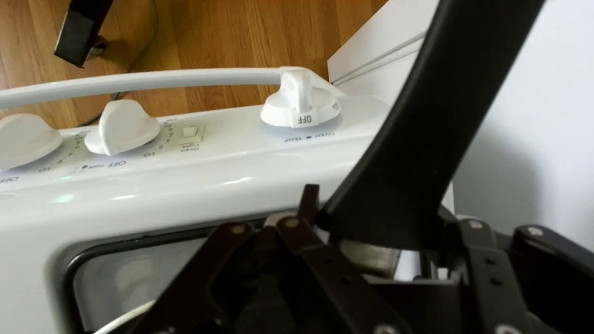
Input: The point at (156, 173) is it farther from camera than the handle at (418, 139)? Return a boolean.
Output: True
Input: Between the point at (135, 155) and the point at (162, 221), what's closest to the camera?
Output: point at (162, 221)
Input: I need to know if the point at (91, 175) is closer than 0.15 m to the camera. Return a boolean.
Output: False
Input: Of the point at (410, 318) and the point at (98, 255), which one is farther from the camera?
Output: point at (98, 255)
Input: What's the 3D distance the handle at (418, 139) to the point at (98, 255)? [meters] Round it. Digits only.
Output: 0.20
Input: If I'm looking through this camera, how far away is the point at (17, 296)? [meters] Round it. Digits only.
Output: 0.20
